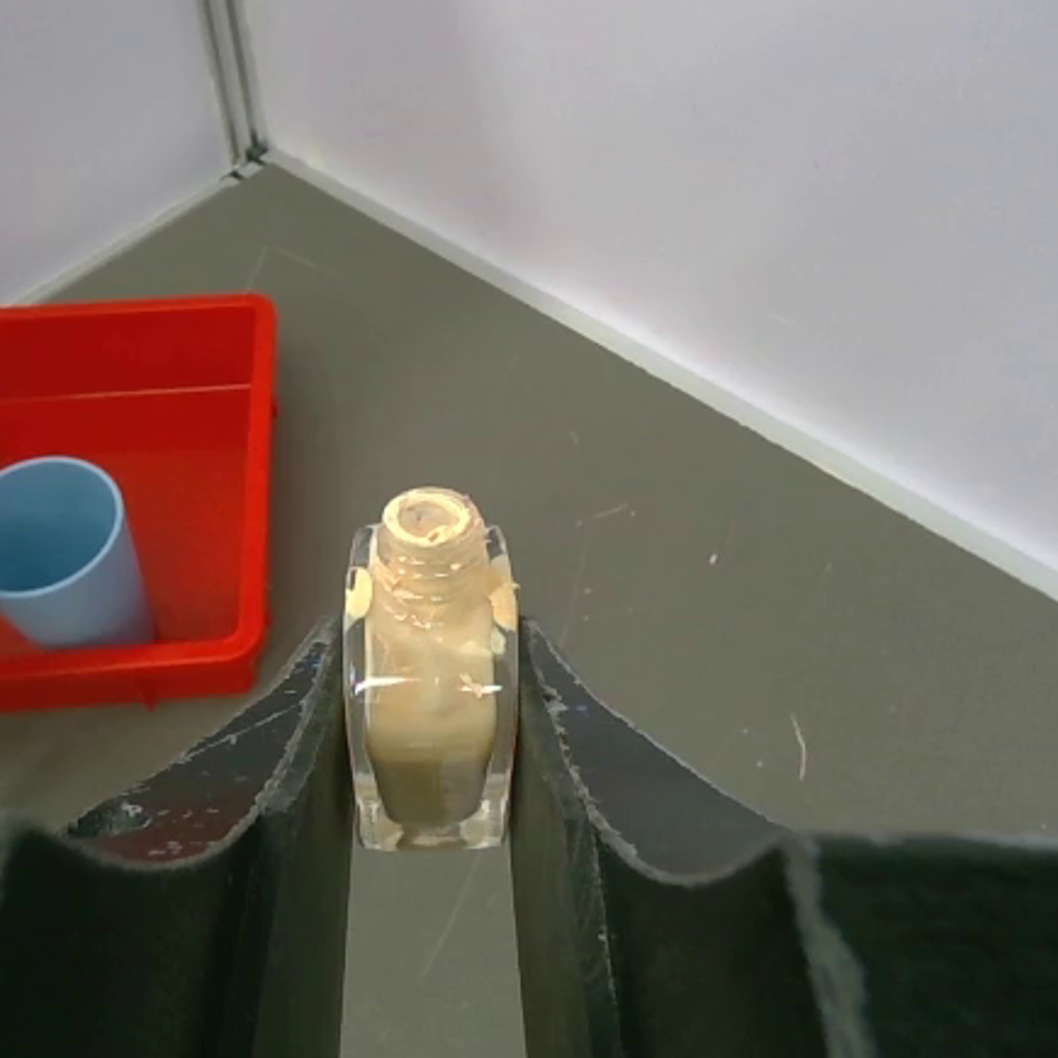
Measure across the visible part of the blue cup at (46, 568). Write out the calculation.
Real span ≈ 10.2 cm
Edge pixels: (25, 460), (62, 647)
Span in pixels = sqrt((62 - 25)^2 + (647 - 460)^2) = 191 px
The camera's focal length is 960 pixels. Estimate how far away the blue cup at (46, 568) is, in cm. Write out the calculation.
Distance from the camera = focal length * real span / span in pixels = 960 * 10.2 / 191 = 51.3 cm
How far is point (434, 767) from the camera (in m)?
0.112
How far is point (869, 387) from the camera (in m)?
0.661
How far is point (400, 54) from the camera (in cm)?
76.2
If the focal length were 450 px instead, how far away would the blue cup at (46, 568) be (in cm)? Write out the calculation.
Distance from the camera = focal length * real span / span in pixels = 450 * 10.2 / 191 = 24.0 cm
